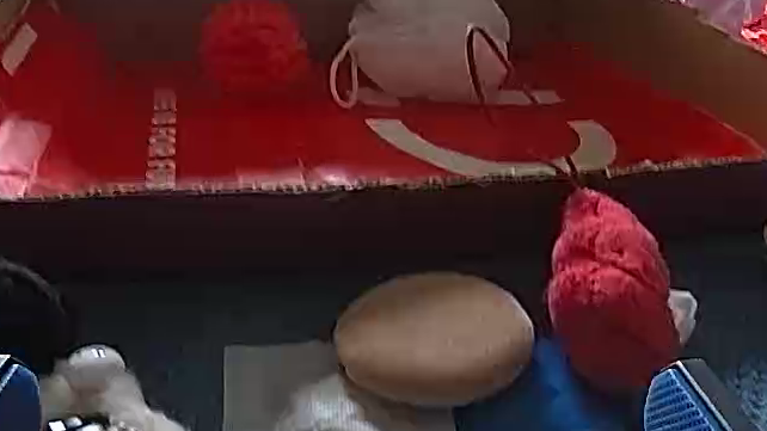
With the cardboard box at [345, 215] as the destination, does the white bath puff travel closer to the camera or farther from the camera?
closer
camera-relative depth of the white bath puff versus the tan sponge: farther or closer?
farther
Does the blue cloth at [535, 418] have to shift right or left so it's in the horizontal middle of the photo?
left
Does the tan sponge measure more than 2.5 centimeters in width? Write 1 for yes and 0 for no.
1
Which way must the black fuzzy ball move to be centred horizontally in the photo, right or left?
right
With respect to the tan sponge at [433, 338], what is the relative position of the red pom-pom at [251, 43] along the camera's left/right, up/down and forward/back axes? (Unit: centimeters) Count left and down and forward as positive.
7.1, -10.8, 19.0
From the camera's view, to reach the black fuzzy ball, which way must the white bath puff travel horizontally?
left
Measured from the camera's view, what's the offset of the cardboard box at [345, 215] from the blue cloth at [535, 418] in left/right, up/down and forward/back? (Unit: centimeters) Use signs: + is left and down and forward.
4.9, -5.0, 5.3
